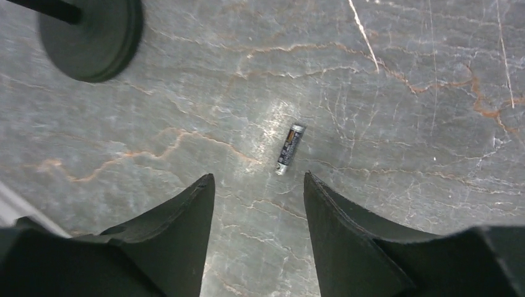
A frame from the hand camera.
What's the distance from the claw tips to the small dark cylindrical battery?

roughly 7.8 centimeters

